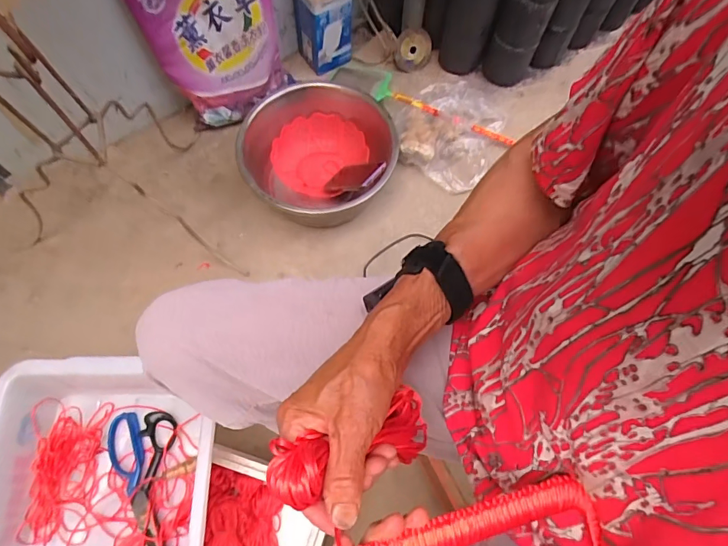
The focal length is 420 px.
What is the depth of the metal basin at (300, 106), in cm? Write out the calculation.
Edges: (235, 152), (398, 152)
Actual size: about 34.1 cm
Size in pixels = 398 - 235 = 163 px
Depth = focal length * actual size / size in pixels = 420 * 34.1 / 163 = 87.9 cm
